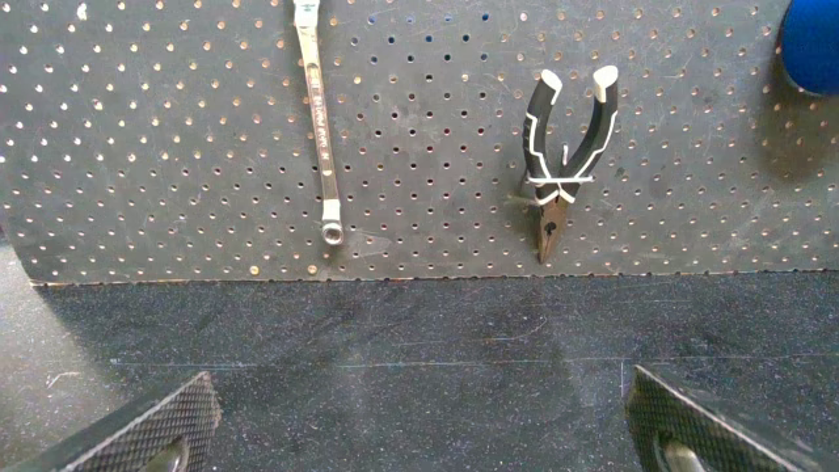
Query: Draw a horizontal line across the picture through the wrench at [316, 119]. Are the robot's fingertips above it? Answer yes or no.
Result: no
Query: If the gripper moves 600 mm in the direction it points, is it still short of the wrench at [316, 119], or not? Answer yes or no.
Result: no
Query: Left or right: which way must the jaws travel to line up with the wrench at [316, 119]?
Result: left
